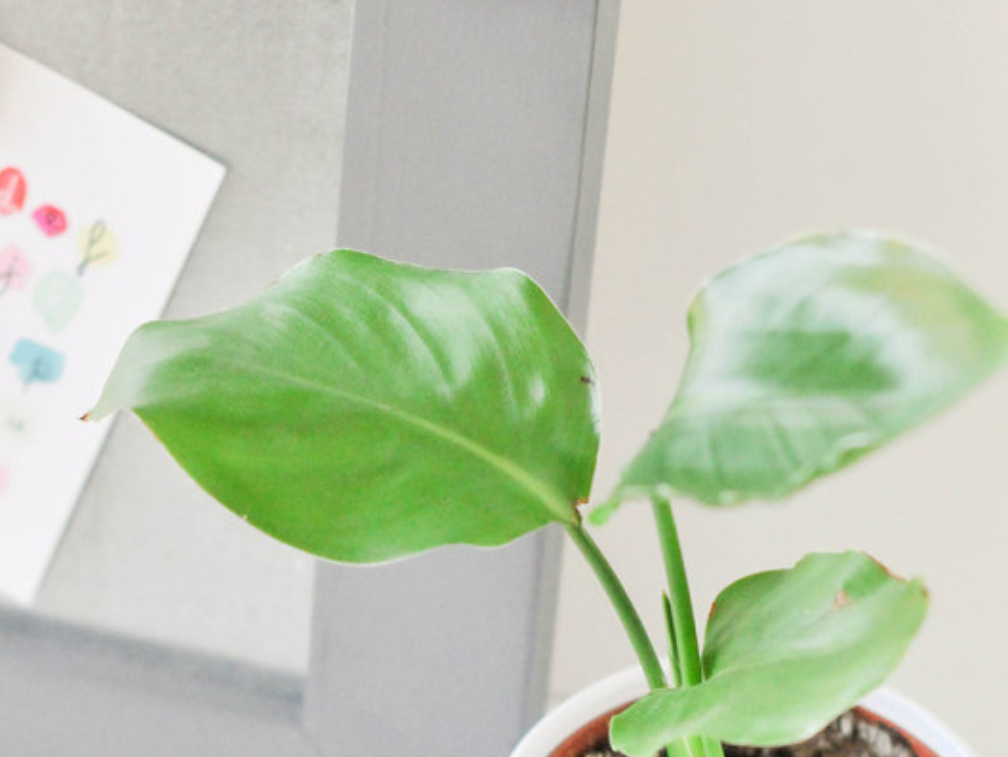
Compute the depth of the green leaf at <374, 407> in camera coordinates. Report lengths in meters. -> 0.606 m
Based on this photo, what's the distance between the spot at <370, 666> and the green leaf at <374, 407>, in meters? -> 0.162 m
Q: distance between the spot at <980, 683> and the spot at <744, 4>, in meters? -> 0.220 m
The spot at <218, 126> and the spot at <980, 683>: which is further from the camera? -> the spot at <980, 683>
How far does the spot at <370, 666> lie from the point of view of this shot, in meters? -> 0.758 m
The spot at <744, 4> — depth, in meters? -> 0.721 m
